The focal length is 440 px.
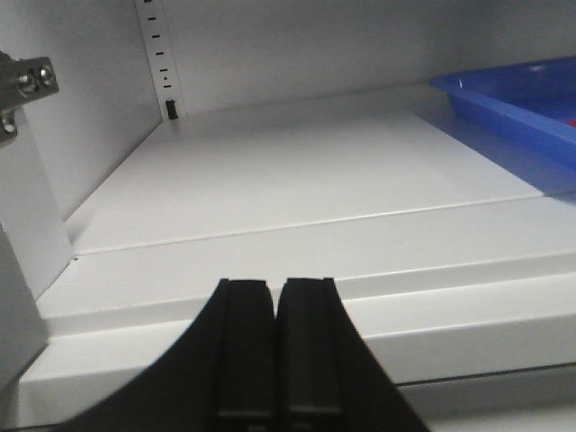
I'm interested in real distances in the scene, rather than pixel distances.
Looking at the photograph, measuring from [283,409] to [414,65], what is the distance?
21.56 inches

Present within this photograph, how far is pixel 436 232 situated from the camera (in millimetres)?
210

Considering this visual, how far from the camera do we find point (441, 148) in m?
0.318

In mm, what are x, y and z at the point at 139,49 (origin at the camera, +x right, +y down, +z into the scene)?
(-157, -167, 502)

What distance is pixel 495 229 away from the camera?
20.6 centimetres

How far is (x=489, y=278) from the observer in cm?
18.0

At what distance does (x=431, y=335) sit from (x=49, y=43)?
28.5cm

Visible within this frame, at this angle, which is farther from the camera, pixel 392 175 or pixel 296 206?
pixel 392 175

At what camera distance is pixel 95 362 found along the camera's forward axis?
0.544 ft

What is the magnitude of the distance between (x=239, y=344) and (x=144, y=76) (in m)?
0.471

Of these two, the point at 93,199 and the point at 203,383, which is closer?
the point at 203,383

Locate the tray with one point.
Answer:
(514,90)

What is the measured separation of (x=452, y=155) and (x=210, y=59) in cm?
34.2

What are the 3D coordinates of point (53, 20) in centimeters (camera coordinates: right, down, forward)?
(-15.2, -12.0, 30.0)

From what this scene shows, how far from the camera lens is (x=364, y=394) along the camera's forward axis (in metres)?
0.074

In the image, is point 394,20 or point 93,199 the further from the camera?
point 394,20

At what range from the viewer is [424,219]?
0.737 ft

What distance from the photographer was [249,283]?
0.370 ft
